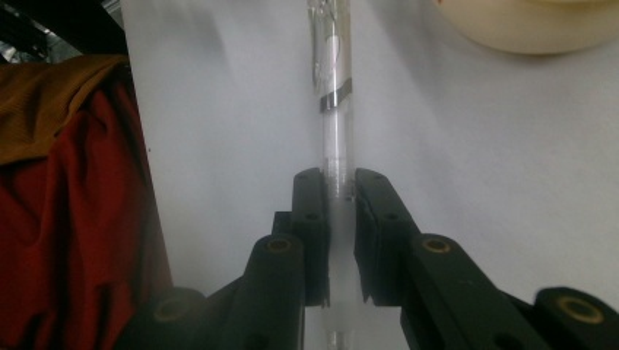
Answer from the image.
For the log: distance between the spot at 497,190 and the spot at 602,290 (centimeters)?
My estimate is 5.1cm.

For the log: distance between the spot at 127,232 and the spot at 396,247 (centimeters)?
My estimate is 22.9cm.

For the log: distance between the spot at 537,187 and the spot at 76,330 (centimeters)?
My estimate is 30.0cm.

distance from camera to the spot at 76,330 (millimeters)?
The camera is 227mm from the spot at 76,330.

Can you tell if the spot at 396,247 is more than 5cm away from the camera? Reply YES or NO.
YES

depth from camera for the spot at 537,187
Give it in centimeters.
Roughly 13.1cm from the viewpoint.

